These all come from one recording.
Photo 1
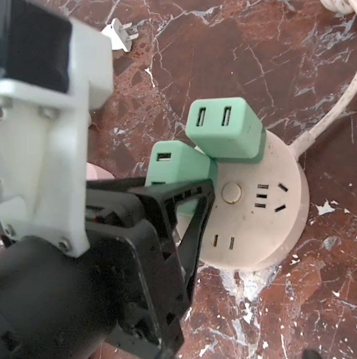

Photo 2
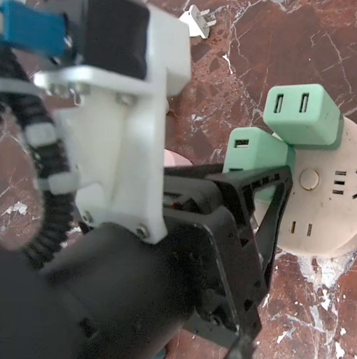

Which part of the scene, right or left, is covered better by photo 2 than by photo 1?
left
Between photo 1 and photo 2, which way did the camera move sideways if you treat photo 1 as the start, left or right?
left
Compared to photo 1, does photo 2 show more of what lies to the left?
yes
